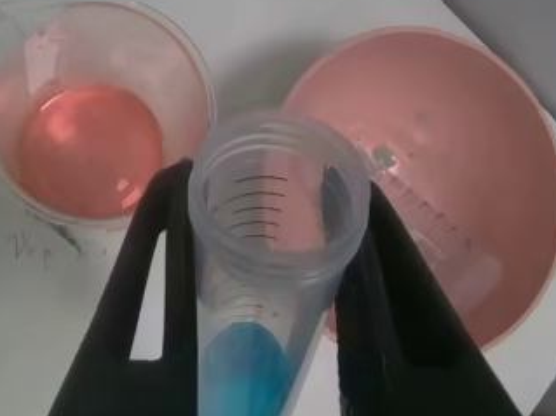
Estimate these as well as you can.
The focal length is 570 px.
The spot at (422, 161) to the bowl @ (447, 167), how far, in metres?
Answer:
0.013 m
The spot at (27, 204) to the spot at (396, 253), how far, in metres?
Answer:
0.215 m
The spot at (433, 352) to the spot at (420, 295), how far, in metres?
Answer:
0.010 m
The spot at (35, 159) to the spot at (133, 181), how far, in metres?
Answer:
0.049 m
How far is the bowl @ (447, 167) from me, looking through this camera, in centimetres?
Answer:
31.9 cm
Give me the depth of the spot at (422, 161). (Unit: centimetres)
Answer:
32.1 cm
